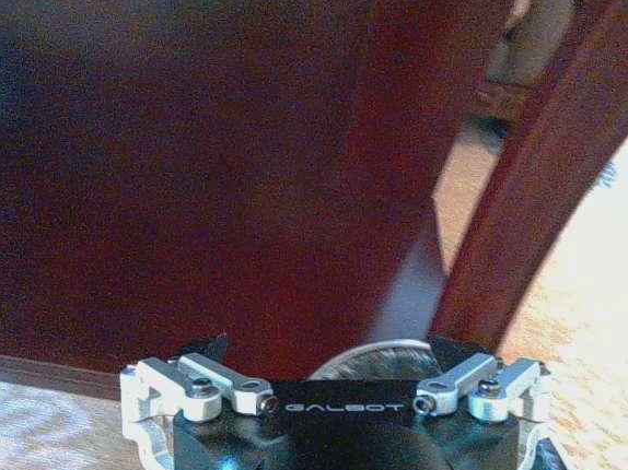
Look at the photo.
which one closer to camera, point column 428, row 227 or point column 103, row 432?
point column 103, row 432

Guess how far point column 214, row 232 is from the lens. Answer in millimeters.
688 mm

I'm trying to tell which is farther from the camera, point column 386, row 204 or point column 9, row 273.
point column 386, row 204

Give the 3D distance separating point column 386, row 204 and point column 438, row 18. Answer in millimeters.
317 mm

Point column 290, row 127 further away than point column 438, row 18? (yes/no)
yes

